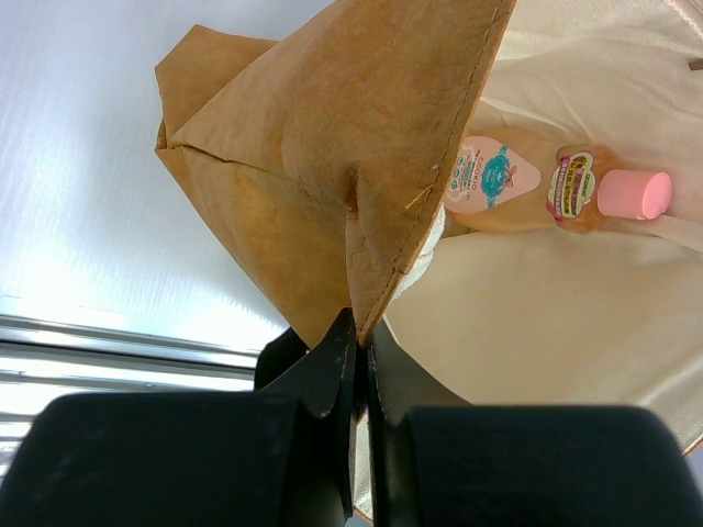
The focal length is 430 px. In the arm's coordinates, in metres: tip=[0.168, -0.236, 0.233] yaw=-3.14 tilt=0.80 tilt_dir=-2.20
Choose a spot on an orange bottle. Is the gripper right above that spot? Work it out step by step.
Orange bottle: pixel (527, 187)
Spot straight below the gripper: (214, 228)
Error right in the picture ≈ 0.205 m
Error up in the picture ≈ 0.031 m
Picture right, in the arm's axes = (cos(yaw), sin(yaw)) = (cos(-3.14), sin(-3.14)) = (-1.000, -0.002)
Picture up, in the arm's axes = (-sin(yaw), cos(yaw)) = (0.002, -1.000)
Move = error right × picture right + error up × picture up = 0.205 × (-1.000, -0.002) + 0.031 × (0.002, -1.000) = (-0.205, -0.031) m
New position = tip + move = (0.168, -0.236) + (-0.205, -0.031) = (-0.037, -0.267) m
Length of the move = √((-0.205)² + (-0.031)²) = 0.207 m
Lined up (within 0.02 m)? 0.207 ≥ 0.02, so no
